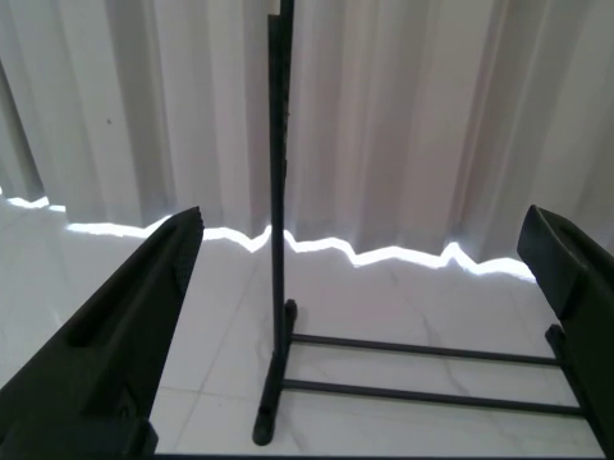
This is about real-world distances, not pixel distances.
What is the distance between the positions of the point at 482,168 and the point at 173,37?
0.916m

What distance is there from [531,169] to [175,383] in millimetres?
1060

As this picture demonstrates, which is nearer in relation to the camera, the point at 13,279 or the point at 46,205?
the point at 13,279

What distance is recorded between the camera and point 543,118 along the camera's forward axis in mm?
1047

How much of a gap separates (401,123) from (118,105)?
0.810m

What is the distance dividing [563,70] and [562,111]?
10.1cm

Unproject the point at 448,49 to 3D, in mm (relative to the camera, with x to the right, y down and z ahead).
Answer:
(355, -455, 1032)

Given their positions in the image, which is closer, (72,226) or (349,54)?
(349,54)

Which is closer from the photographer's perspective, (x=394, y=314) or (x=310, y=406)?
(x=310, y=406)

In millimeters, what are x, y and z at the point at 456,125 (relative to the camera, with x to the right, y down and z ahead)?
(402, -281, 1108)

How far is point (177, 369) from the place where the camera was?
980mm

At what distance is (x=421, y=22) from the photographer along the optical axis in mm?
1015

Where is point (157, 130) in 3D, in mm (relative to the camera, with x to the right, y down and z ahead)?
(-449, -299, 1285)

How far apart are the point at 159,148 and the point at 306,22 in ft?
1.941

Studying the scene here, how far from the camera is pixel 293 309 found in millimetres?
1137

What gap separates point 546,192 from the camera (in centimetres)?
113.6

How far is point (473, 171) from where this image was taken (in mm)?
1182

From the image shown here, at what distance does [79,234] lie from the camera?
1.393m

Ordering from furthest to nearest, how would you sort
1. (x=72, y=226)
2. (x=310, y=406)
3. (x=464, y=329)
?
(x=72, y=226)
(x=464, y=329)
(x=310, y=406)

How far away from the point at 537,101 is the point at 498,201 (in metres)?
0.284

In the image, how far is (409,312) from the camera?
3.818ft

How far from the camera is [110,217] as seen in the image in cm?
143.3

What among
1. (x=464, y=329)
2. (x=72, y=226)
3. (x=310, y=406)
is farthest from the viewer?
(x=72, y=226)
